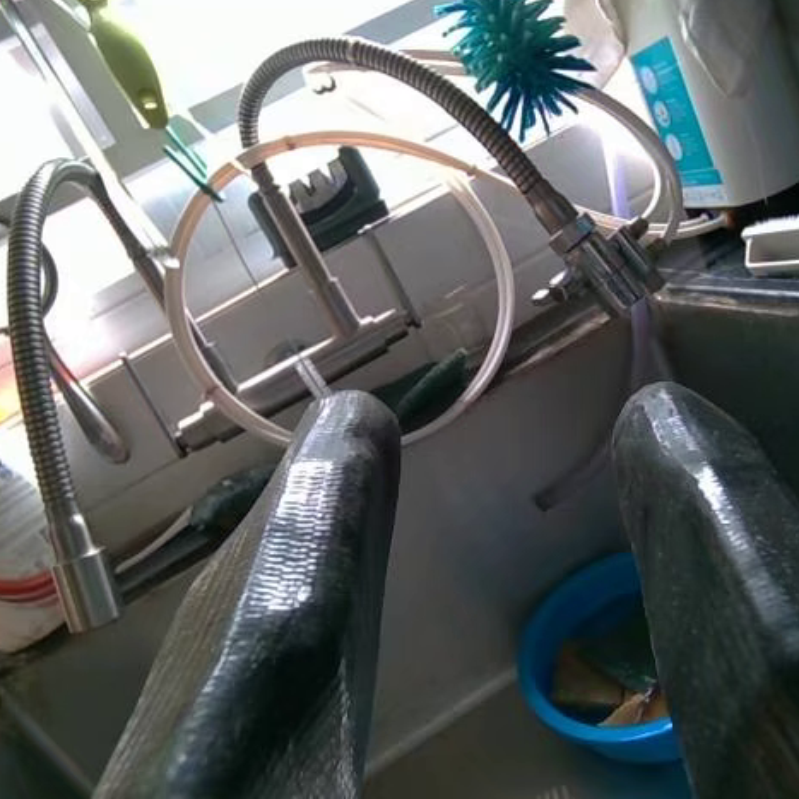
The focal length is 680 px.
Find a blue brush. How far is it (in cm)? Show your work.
Position in the image: (512, 47)
Edge pixels: (470, 72), (557, 17)
Size in the image = sqrt((557 - 470)^2 + (72 - 17)^2) = 103 px
Physical size ≈ 5.0 cm
Distance from the camera = focal length * physical size / size in the image = 680 * 5.0 / 103 = 33.0 cm
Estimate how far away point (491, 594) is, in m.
0.519
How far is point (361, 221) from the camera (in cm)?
51.0
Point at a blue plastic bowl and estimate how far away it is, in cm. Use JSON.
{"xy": [603, 589], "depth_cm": 51.4}
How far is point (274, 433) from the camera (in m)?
0.453
